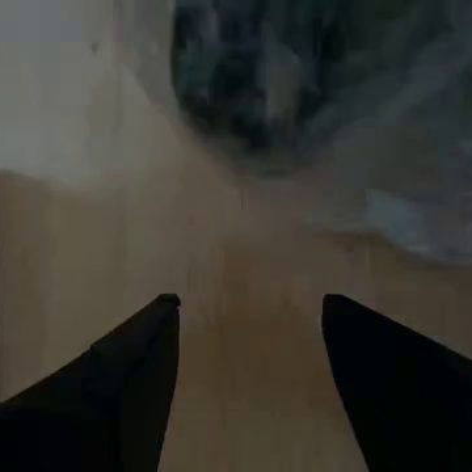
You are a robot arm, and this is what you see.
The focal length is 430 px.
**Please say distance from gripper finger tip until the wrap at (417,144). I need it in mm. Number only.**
76

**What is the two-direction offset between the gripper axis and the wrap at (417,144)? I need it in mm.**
54 to the right and 38 up

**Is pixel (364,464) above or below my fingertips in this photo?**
below

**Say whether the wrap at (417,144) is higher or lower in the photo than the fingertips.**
higher

